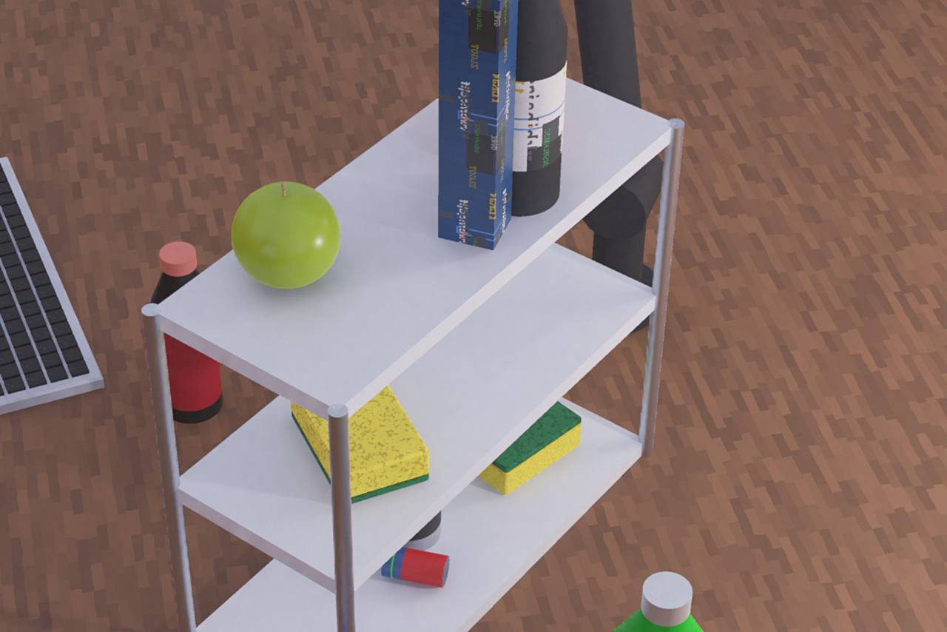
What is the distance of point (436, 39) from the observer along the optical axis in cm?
228.8

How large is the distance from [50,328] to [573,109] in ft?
1.887

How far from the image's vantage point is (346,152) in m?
2.125

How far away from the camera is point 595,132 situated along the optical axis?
156.4 centimetres

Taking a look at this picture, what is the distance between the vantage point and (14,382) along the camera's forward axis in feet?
6.002

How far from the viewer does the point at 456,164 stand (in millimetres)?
1417

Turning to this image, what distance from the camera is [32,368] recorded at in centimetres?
184.3

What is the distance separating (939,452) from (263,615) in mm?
603

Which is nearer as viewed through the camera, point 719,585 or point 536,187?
point 536,187

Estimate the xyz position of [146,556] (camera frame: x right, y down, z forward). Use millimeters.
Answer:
(-267, 195, 1697)

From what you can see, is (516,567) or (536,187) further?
(516,567)

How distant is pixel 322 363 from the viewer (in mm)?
1362

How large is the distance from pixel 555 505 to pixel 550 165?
37.1cm

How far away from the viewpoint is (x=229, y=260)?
1.442m

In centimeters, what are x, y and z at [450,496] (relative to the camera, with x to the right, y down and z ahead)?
(-1.6, 13.1, 151.6)

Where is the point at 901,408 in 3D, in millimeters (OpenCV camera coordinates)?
(379, 82, 1844)

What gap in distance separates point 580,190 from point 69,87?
2.870 feet

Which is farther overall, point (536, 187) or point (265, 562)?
point (265, 562)

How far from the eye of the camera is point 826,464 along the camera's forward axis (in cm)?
179.0

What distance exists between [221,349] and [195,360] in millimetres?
404

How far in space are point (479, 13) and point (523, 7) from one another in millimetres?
59
